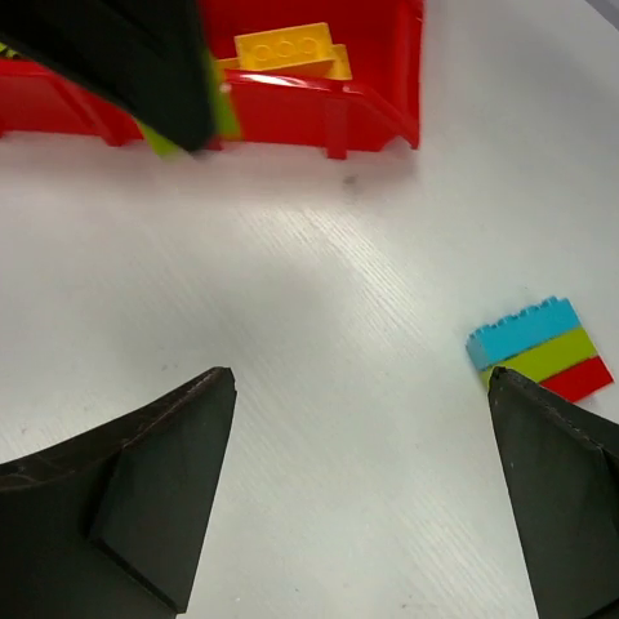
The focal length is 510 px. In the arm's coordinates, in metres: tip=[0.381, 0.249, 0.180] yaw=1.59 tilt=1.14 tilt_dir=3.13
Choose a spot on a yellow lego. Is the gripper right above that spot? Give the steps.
Yellow lego: at (299, 50)
Where the gripper would land: (349, 419)
Offset right in the picture ≈ -0.035 m
Offset up in the picture ≈ 0.243 m
Picture right, in the arm's axes = (cos(yaw), sin(yaw)) = (cos(1.59), sin(1.59)) = (-0.019, 1.000)
Picture up, in the arm's axes = (-sin(yaw), cos(yaw)) = (-1.000, -0.019)
Move = offset right × picture right + offset up × picture up = -0.035 × (-0.019, 1.000) + 0.243 × (-1.000, -0.019) = (-0.242, -0.040) m
New position = tip + move = (0.381, 0.249) + (-0.242, -0.040) = (0.139, 0.209) m
Length of the move = √((-0.242)² + (-0.040)²) = 0.245 m
Lined up (within 0.02 m)? 0.245 ≥ 0.02, so no
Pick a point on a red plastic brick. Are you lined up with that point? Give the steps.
Red plastic brick: at (579, 381)
Where the gripper would land: (349, 419)
Offset right in the picture ≈ 0.136 m
Offset up in the picture ≈ 0.019 m
Picture right, in the arm's axes = (cos(yaw), sin(yaw)) = (cos(1.59), sin(1.59)) = (-0.019, 1.000)
Picture up, in the arm's axes = (-sin(yaw), cos(yaw)) = (-1.000, -0.019)
Move = offset right × picture right + offset up × picture up = 0.136 × (-0.019, 1.000) + 0.019 × (-1.000, -0.019) = (-0.022, 0.136) m
New position = tip + move = (0.381, 0.249) + (-0.022, 0.136) = (0.359, 0.385) m
Length of the move = √((-0.022)² + 0.136²) = 0.138 m
Lined up (within 0.02 m)? 0.138 ≥ 0.02, so no
